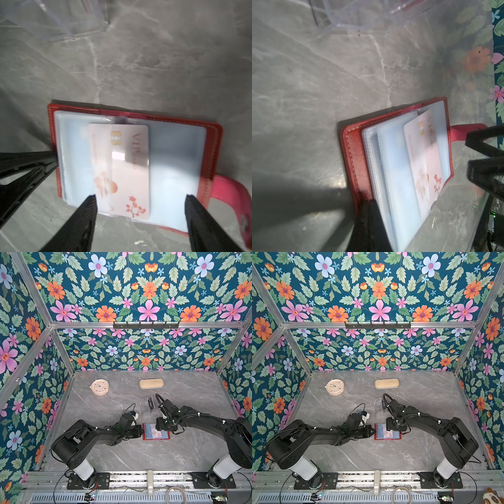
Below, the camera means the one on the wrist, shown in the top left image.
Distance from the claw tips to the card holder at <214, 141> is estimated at 7cm.
